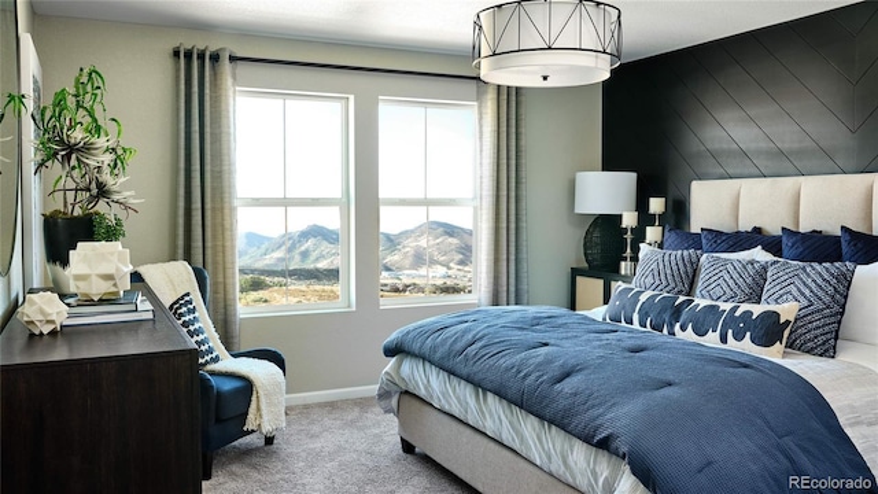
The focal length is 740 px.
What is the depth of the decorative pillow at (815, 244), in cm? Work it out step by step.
Edges: (781, 244), (842, 250)
Actual size ≈ 30.8 cm
Apparent size = sqrt((842 - 781)^2 + (250 - 244)^2) = 61 px
Distance = focal length * actual size / apparent size = 740 * 30.8 / 61 = 373.6 cm
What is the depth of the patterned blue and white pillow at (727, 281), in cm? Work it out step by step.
Edges: (698, 274), (764, 284)
Actual size ≈ 33.3 cm
Apparent size = sqrt((764 - 698)^2 + (284 - 274)^2) = 67 px
Distance = focal length * actual size / apparent size = 740 * 33.3 / 67 = 367.8 cm
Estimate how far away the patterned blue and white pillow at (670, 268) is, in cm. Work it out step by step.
Edges: (635, 271), (697, 271)
Actual size ≈ 34.2 cm
Apparent size = 697 - 635 = 62 px
Distance = focal length * actual size / apparent size = 740 * 34.2 / 62 = 408.2 cm
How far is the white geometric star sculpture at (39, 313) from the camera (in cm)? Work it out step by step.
Edges: (17, 313), (67, 313)
Actual size ≈ 13.3 cm
Apparent size = 67 - 17 = 50 px
Distance = focal length * actual size / apparent size = 740 * 13.3 / 50 = 196.8 cm
